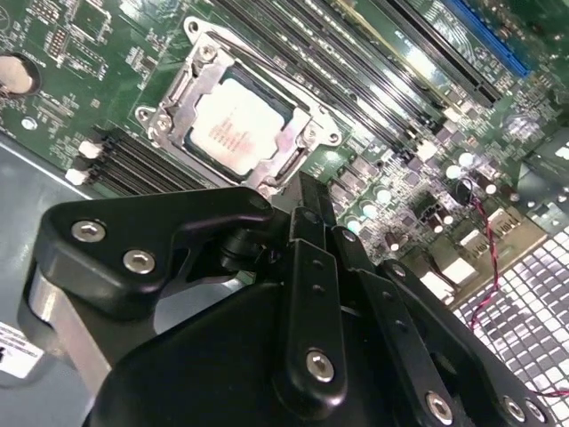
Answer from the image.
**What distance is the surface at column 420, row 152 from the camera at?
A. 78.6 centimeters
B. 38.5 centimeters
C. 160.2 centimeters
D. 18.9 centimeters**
D

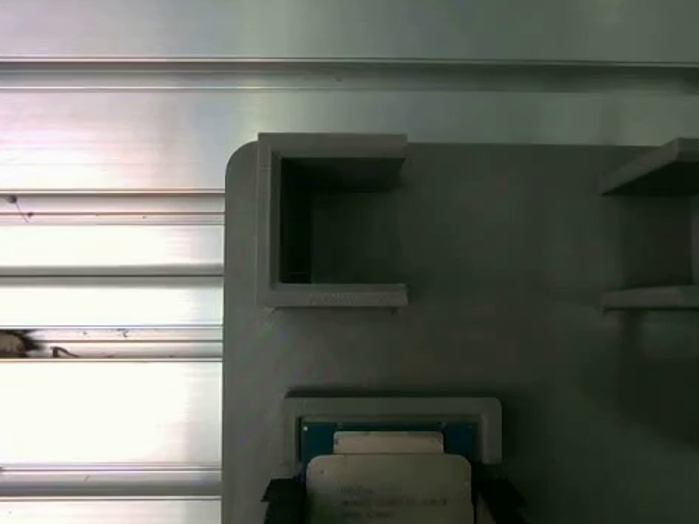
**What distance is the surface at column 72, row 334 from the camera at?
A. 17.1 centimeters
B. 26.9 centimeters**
A

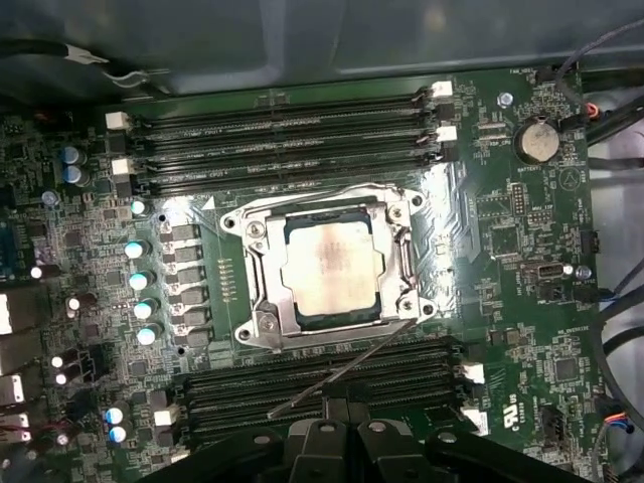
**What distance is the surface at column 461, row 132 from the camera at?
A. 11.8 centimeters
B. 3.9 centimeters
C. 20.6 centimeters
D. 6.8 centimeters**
C

